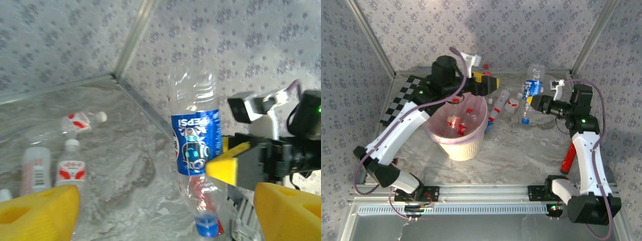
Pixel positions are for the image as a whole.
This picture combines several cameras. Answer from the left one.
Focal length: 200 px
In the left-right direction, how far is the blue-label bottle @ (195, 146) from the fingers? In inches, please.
Right 1.5 in.
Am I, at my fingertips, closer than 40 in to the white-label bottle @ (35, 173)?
Yep.
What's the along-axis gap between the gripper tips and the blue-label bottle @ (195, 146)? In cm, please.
13.6 cm.
